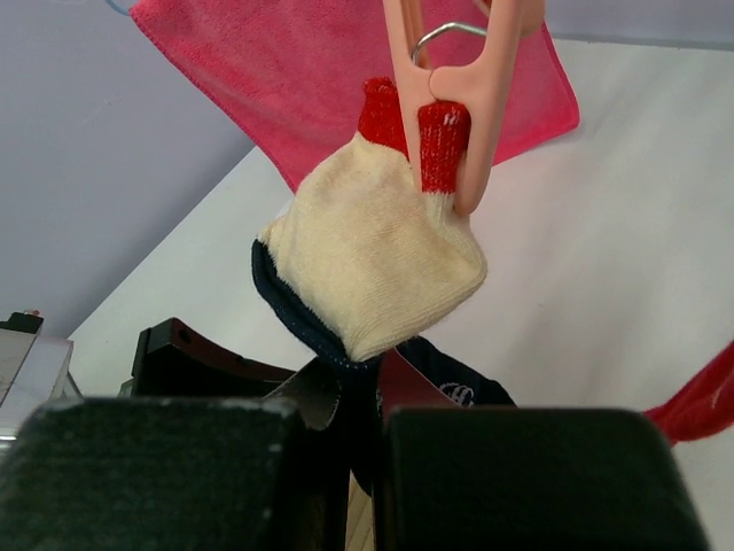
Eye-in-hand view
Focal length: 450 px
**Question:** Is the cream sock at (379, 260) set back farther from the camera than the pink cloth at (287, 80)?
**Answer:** no

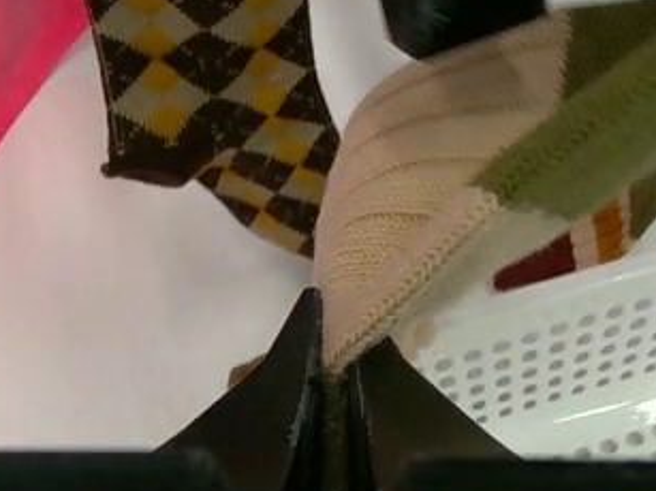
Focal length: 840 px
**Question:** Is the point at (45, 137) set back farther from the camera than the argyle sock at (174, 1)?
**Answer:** yes

